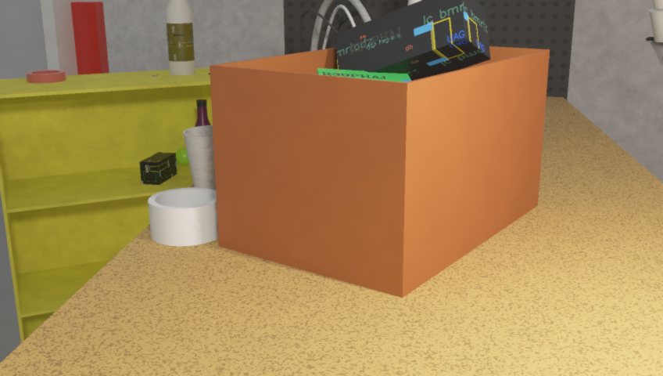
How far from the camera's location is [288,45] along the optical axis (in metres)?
2.010

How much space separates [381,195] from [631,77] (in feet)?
11.969

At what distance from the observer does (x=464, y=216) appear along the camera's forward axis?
0.847 meters

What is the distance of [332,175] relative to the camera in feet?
2.527

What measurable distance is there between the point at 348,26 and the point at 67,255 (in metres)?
1.144

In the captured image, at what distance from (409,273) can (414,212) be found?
0.065m

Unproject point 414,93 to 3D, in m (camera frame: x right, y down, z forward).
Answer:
(0.080, -0.091, 0.707)

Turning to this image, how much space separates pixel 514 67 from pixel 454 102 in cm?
16.2

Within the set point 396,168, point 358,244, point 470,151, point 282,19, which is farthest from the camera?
point 282,19

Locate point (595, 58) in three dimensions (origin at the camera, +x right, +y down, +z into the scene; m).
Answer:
(1.443, -0.708, 4.015)

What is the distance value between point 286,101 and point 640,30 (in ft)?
11.875

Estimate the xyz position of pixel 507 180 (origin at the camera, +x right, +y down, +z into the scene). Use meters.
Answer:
(0.224, -0.009, 0.938)

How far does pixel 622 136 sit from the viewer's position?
407.0cm

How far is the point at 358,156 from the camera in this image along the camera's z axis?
29.34 inches

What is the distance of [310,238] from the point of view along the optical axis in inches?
31.84

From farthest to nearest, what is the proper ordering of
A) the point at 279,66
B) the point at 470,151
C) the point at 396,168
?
the point at 279,66, the point at 470,151, the point at 396,168

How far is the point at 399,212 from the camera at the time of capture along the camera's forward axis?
731mm

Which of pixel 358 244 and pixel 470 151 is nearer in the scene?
pixel 358 244

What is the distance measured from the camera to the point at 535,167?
3.330 ft

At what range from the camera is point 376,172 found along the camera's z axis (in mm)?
737

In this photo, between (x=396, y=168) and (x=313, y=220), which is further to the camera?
(x=313, y=220)

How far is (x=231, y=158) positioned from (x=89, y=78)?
1.419m
